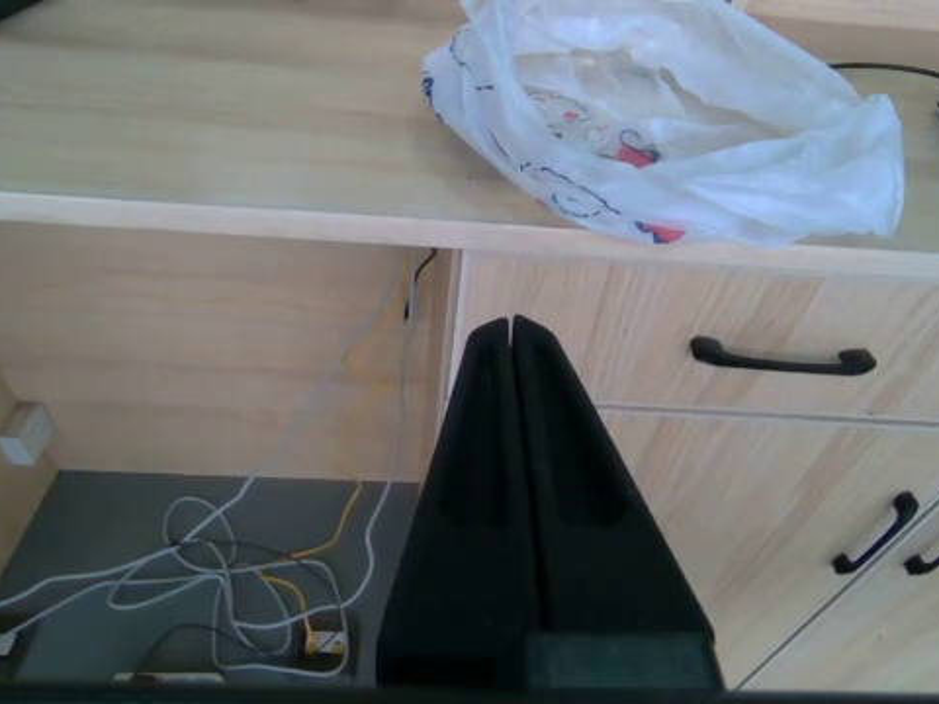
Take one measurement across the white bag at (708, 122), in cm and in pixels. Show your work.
True size ≈ 24.4 cm
Endpoints: (445, 122), (898, 122)
Size in pixels = 898 - 445 = 453 px
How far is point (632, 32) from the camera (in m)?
0.52
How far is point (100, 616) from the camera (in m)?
1.06
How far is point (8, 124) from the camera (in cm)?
40.2
